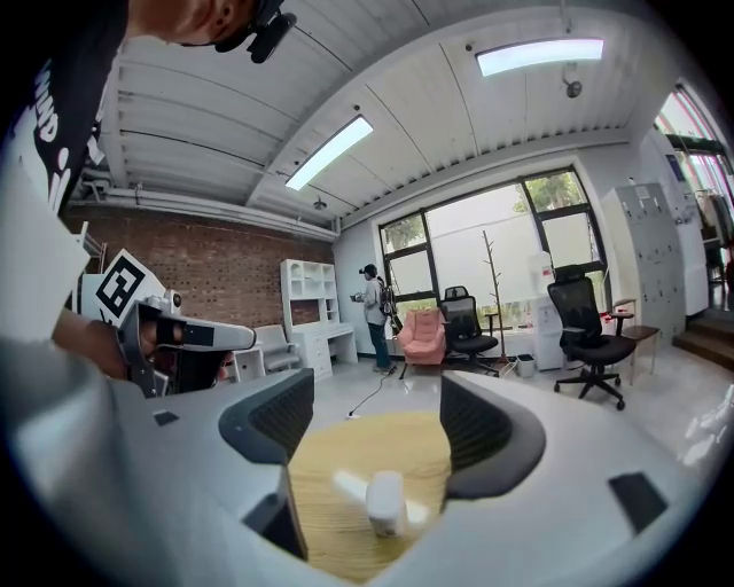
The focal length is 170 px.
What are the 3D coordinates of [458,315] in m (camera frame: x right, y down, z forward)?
(1.191, 0.387, 2.235)

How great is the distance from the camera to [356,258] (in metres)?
3.468

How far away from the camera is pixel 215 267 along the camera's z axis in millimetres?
1978

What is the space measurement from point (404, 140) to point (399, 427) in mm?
2592

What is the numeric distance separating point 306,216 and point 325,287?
1.519m

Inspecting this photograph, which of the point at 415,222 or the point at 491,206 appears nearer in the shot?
the point at 491,206

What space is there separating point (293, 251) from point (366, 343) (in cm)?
227.0

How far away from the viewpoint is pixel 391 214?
308.4 cm

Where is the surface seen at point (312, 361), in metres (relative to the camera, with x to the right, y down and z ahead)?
(-0.881, 1.088, 2.354)

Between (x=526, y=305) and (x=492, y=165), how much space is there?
81.00 inches

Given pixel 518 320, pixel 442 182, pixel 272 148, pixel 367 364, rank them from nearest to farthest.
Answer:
pixel 272 148
pixel 518 320
pixel 442 182
pixel 367 364

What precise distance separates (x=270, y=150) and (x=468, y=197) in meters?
2.951

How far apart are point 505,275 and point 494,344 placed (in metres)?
1.153

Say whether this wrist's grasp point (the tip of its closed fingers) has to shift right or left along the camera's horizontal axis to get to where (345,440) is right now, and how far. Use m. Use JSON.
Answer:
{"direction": "left", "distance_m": 0.059}

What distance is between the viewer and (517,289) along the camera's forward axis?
205.1cm

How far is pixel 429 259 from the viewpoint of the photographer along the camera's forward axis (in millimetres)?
2860

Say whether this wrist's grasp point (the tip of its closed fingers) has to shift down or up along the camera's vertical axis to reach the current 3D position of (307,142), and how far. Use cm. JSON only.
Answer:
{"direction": "up", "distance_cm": 175.3}

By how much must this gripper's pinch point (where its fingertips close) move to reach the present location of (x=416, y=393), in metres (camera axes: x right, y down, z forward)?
(0.503, 1.128, 1.609)

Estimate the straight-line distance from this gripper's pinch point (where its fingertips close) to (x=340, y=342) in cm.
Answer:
335.0

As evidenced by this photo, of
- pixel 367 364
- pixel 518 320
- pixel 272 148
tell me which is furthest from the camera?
pixel 367 364

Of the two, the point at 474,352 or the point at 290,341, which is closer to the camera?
the point at 474,352

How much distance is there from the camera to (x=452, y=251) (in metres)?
2.670

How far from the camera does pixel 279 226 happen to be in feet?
8.969

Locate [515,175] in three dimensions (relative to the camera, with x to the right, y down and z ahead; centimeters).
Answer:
(216.2, -169.5, 187.7)

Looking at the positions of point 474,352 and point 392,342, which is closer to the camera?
point 474,352

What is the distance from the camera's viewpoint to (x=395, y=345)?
2.971 meters

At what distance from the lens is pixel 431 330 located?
7.917 feet
